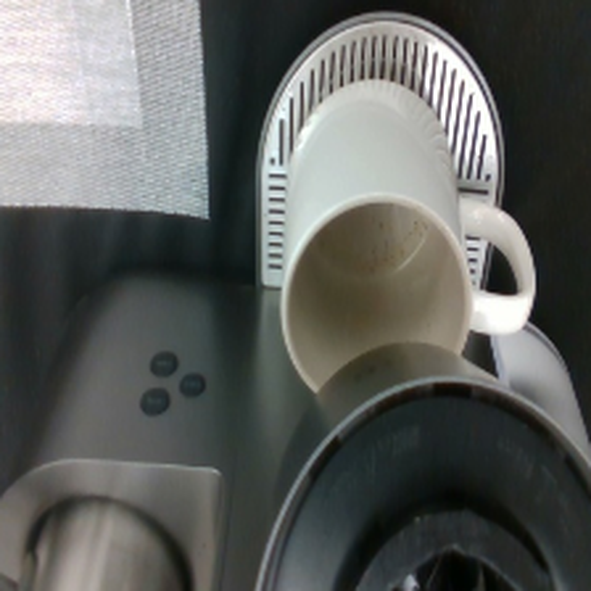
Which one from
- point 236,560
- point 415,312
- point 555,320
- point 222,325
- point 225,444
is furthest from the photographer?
point 555,320

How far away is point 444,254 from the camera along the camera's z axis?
0.36 metres

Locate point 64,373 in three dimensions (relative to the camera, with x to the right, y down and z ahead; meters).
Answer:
(-0.142, 0.030, 0.387)

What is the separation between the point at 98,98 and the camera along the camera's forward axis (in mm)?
409

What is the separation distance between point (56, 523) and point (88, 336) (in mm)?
82

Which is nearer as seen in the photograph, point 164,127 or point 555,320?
point 164,127

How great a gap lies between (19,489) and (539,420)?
280mm

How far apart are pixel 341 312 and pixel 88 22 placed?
0.625 ft

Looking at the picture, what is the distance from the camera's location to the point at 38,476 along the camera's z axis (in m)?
0.34

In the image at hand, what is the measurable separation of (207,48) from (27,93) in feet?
0.38

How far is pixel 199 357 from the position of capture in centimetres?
38.9

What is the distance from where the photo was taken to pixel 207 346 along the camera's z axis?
1.299 ft

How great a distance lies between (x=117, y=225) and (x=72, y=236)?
1.28 inches

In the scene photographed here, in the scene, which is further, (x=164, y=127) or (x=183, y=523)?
(x=164, y=127)

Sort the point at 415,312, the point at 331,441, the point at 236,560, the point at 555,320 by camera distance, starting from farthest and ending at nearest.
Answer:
the point at 555,320, the point at 415,312, the point at 236,560, the point at 331,441

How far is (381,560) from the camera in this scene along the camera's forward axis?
0.552 ft

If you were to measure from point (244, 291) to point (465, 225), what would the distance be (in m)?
0.15

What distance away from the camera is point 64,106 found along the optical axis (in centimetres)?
41.3

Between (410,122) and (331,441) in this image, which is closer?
(331,441)

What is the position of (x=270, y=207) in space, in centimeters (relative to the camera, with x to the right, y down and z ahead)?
(-2.2, -3.7, 40.6)

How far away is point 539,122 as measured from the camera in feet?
1.31

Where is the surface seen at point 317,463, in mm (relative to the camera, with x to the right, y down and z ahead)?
(4, 31, 180)

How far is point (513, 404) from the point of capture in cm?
17.6
